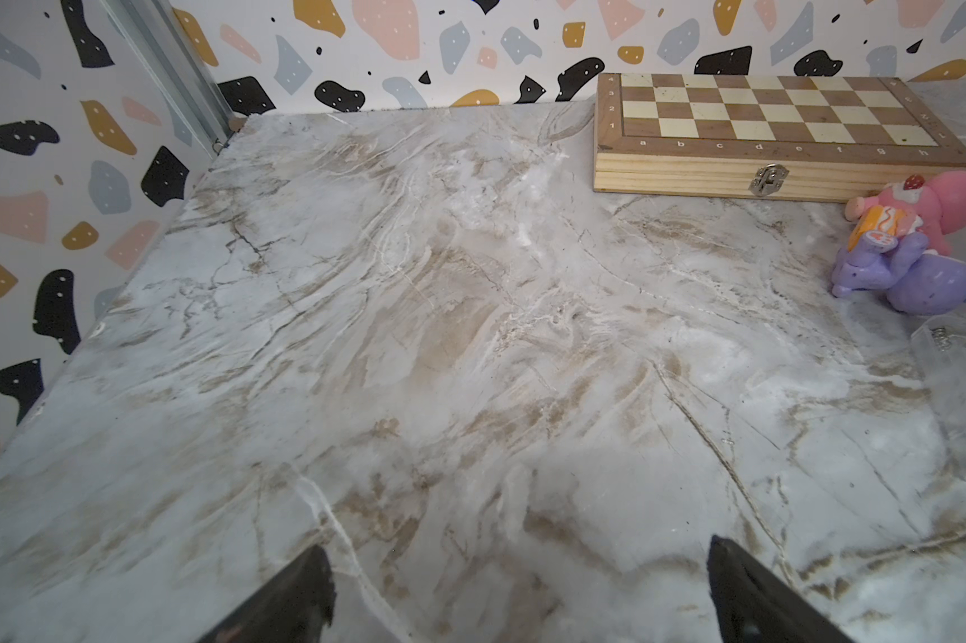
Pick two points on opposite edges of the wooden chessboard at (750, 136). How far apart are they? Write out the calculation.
Physical size ≈ 23.8 cm
Edge pixels: (596, 134), (960, 141)
Size in pixels = √((960 - 596)² + (141 - 134)²) = 364 px
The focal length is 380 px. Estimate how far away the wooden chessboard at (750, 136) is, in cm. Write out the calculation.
Depth = focal length × physical size / size in pixels = 380 × 23.8 / 364 = 24.8 cm
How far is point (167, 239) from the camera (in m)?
0.273
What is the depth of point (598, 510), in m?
0.160
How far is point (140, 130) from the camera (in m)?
0.339
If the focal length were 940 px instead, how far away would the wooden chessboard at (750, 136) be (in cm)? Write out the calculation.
Depth = focal length × physical size / size in pixels = 940 × 23.8 / 364 = 61.5 cm
